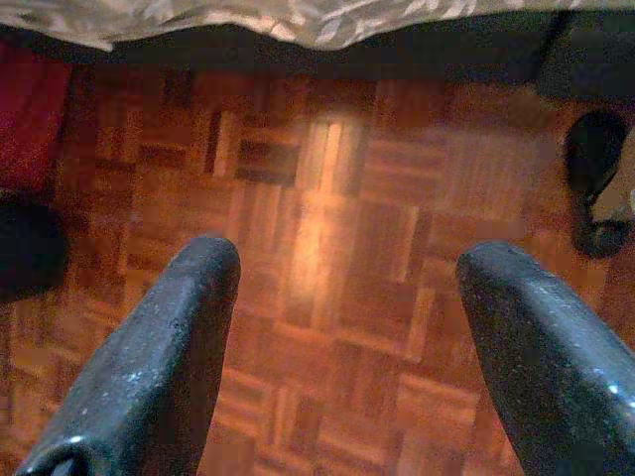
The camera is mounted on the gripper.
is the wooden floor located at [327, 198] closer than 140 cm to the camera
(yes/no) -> yes
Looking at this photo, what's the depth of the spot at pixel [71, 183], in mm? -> Maybe 934 mm.
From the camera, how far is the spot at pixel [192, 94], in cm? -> Looks like 79.4 cm.
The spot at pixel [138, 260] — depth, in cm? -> The camera is 87.5 cm from the spot at pixel [138, 260].
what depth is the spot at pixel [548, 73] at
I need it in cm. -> Depth: 51.6 cm.
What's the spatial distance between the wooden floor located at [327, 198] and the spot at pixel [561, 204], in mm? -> Somewhere around 368 mm.
